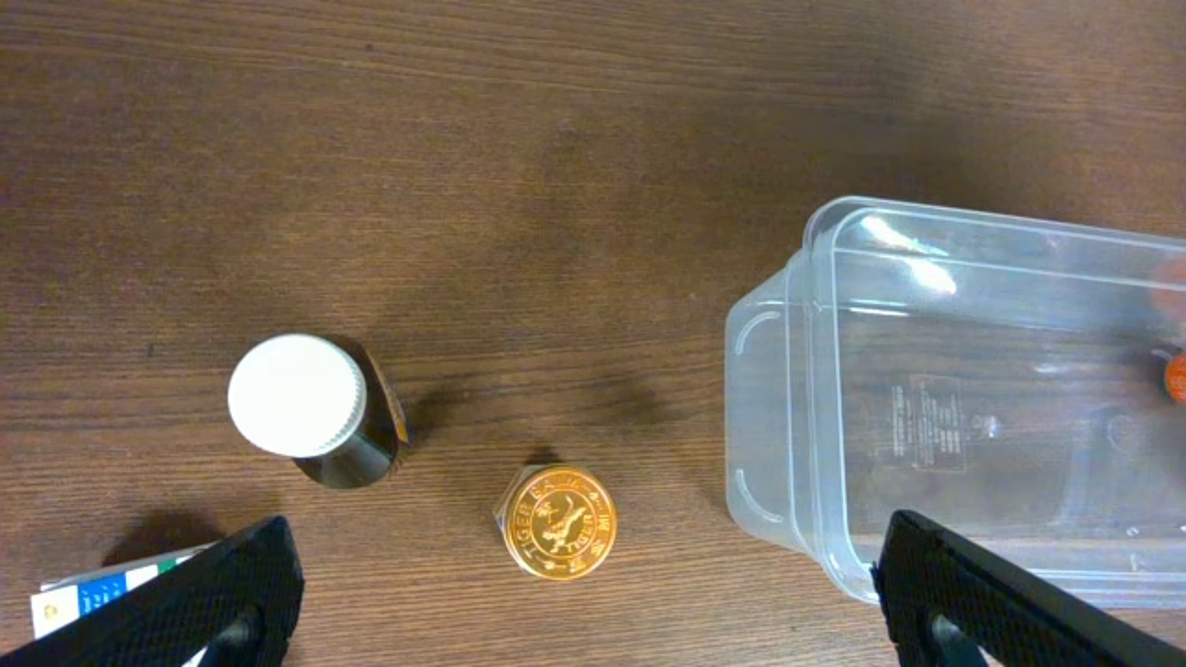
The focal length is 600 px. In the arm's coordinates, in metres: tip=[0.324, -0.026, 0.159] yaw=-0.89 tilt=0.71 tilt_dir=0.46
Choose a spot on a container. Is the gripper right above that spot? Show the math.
Container: pixel (964, 427)
Spot straight below the gripper: (526, 511)
Error right in the image ~ 0.230 m
Error up in the image ~ 0.040 m
Image right, in the arm's axes = (cos(yaw), sin(yaw)) = (cos(-0.89), sin(-0.89)) = (0.629, -0.777)
Image up, in the arm's axes = (-sin(yaw), cos(yaw)) = (0.777, 0.629)
Move = error right * image right + error up * image up = 0.230 * (0.629, -0.777) + 0.040 * (0.777, 0.629) = (0.176, -0.154) m
Target = tip + move = (0.324, -0.026) + (0.176, -0.154) = (0.500, -0.180) m
Length of the move = sqrt(0.176**2 + (-0.154)**2) = 0.234 m
Lined up (within 0.02 m)? 0.234 >= 0.02, so no
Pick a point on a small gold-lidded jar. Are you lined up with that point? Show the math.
Small gold-lidded jar: pixel (555, 519)
Spot straight below the gripper: (526, 511)
Error right in the image ~ 0.010 m
Error up in the image ~ -0.003 m
Image right, in the arm's axes = (cos(yaw), sin(yaw)) = (cos(-0.89), sin(-0.89)) = (0.629, -0.777)
Image up, in the arm's axes = (-sin(yaw), cos(yaw)) = (0.777, 0.629)
Move = error right * image right + error up * image up = 0.010 * (0.629, -0.777) + (-0.003) * (0.777, 0.629) = (0.004, -0.010) m
Target = tip + move = (0.324, -0.026) + (0.004, -0.010) = (0.328, -0.036) m
Length of the move = sqrt(0.004**2 + (-0.010)**2) = 0.011 m
Lined up (within 0.02 m)? 0.011 < 0.02, so yes
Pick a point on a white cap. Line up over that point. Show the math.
White cap: pixel (302, 402)
Spot straight below the gripper: (526, 511)
Error right in the image ~ -0.061 m
Error up in the image ~ 0.028 m
Image right, in the arm's axes = (cos(yaw), sin(yaw)) = (cos(-0.89), sin(-0.89)) = (0.629, -0.777)
Image up, in the arm's axes = (-sin(yaw), cos(yaw)) = (0.777, 0.629)
Move = error right * image right + error up * image up = -0.061 * (0.629, -0.777) + 0.028 * (0.777, 0.629) = (-0.017, 0.065) m
Target = tip + move = (0.324, -0.026) + (-0.017, 0.065) = (0.307, 0.039) m
Length of the move = sqrt((-0.017)**2 + 0.065**2) = 0.067 m
Lined up already (within 0.02 m)? 0.067 >= 0.02, so no
